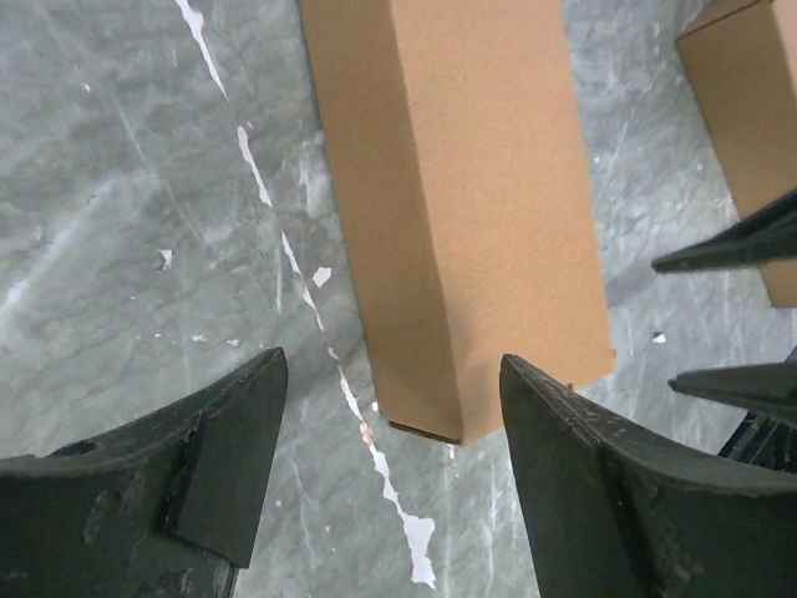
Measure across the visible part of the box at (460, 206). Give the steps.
True size ≈ 10.5 cm
Opposite edges: (342, 228), (587, 184)
Size in the image = √((587 - 342)² + (228 - 184)²) = 249 px
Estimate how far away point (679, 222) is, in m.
0.354
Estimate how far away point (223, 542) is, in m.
0.095
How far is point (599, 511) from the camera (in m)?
0.074
